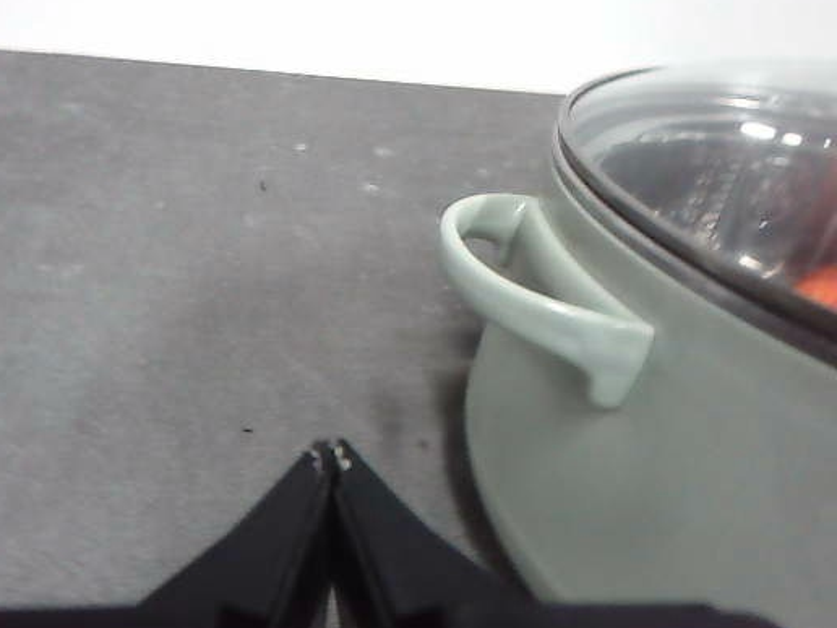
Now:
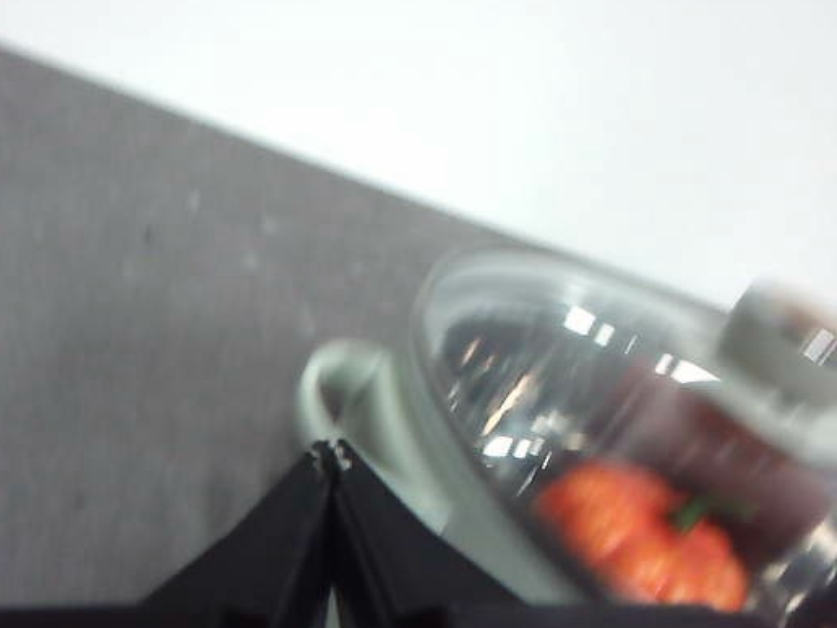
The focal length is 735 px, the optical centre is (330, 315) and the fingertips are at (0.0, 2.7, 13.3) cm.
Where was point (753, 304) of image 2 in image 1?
out of view
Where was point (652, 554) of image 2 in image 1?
out of view
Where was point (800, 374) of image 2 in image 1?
out of view
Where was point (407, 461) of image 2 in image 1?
[590, 285]
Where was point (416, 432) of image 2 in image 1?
[591, 253]
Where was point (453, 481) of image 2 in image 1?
[653, 292]
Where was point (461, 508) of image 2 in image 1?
[670, 320]
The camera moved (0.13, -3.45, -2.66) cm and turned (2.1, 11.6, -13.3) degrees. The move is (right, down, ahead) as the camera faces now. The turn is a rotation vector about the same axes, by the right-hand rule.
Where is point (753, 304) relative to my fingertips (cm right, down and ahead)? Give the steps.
Match in image 1: out of view, so can't triangulate
Depth by eye ≈ 24.7 cm
Right of the camera = (x - centre x) × depth / focal length = (753 - 330) × 24.7 / 735 = 14.2 cm
Down from the camera = (y - centre y) × depth / focal length = (304 - 315) × 24.7 / 735 = -0.4 cm
Offset = (right, down, depth) - fingertips = (14.2, -0.4, 24.7) - (0.0, 2.7, 13.3) = (14.2, -3.1, 11.4) cm
Between the fingers? no
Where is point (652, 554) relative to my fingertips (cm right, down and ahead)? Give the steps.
Match in image 1: out of view, so can't triangulate
Depth by eye ≈ 28.1 cm
Right of the camera = (x - centre x) × depth / focal length = (652 - 330) × 28.1 / 735 = 12.3 cm
Down from the camera = (y - centre y) × depth / focal length = (554 - 315) × 28.1 / 735 = 9.1 cm
Offset = (right, down, depth) - fingertips = (12.3, 9.1, 28.1) - (0.0, 2.7, 13.3) = (12.3, 6.4, 14.8) cm
Between the fingers? no
